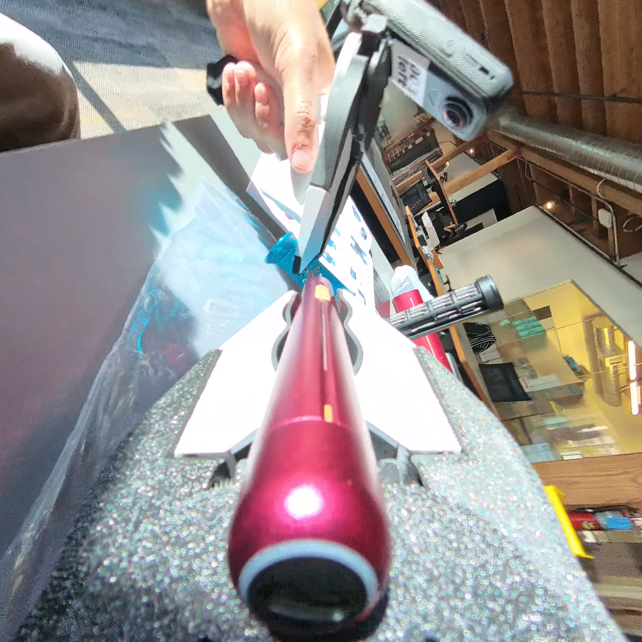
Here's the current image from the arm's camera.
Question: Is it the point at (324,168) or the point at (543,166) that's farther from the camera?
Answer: point at (543,166)

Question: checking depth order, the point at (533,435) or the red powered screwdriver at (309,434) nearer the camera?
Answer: red powered screwdriver at (309,434)

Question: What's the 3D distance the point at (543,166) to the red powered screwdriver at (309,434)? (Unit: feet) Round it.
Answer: 21

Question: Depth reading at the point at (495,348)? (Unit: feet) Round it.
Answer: 15

